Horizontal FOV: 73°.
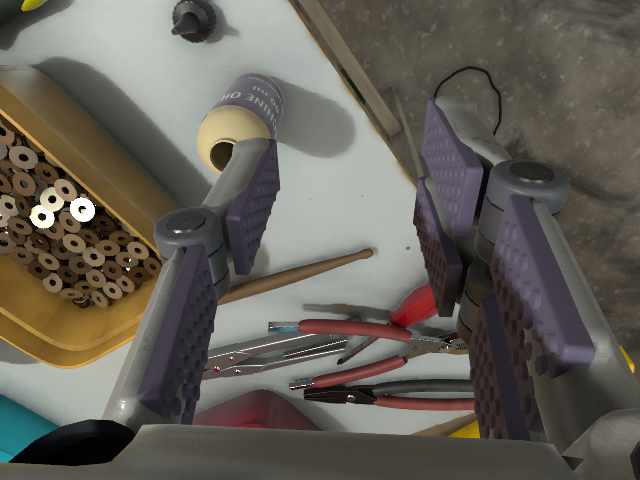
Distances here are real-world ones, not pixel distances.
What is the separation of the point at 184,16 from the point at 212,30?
0.76 inches

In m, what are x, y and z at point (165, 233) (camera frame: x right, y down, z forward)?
(-0.034, -0.001, 0.095)

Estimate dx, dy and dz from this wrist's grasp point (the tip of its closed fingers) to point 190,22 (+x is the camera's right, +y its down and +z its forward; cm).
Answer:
(-8.1, -10.7, 11.4)

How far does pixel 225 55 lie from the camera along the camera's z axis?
0.276 meters

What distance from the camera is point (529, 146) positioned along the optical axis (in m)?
1.092

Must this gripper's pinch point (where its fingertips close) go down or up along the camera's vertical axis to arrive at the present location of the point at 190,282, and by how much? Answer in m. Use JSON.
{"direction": "down", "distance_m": 0.023}

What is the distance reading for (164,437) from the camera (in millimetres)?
45

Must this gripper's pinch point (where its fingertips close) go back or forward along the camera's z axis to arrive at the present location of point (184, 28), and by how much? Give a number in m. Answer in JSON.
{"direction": "forward", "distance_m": 0.107}

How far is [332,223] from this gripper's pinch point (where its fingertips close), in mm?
216

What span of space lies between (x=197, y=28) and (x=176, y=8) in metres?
0.016

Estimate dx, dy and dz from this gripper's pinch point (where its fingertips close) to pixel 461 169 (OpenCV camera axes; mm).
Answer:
(22, 0, -36)

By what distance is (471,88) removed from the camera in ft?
3.337

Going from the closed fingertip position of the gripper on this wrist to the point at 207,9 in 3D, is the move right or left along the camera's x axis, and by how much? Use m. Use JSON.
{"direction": "left", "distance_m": 0.073}

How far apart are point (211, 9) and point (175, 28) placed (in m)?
0.041

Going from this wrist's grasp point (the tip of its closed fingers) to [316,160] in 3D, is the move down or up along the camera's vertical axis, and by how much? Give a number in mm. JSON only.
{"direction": "up", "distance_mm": 43}

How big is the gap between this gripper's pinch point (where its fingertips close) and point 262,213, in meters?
0.026

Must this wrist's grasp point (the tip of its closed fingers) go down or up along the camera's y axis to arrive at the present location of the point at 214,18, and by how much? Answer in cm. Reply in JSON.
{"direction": "up", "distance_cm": 11.7}

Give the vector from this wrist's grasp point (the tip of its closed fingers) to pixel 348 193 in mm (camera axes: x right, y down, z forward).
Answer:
(13, -20, 200)

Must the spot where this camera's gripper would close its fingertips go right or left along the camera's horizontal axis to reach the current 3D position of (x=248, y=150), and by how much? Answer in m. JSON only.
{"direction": "left", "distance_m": 0.030}

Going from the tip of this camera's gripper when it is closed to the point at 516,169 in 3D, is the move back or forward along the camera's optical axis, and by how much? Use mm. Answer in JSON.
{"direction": "back", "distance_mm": 43}
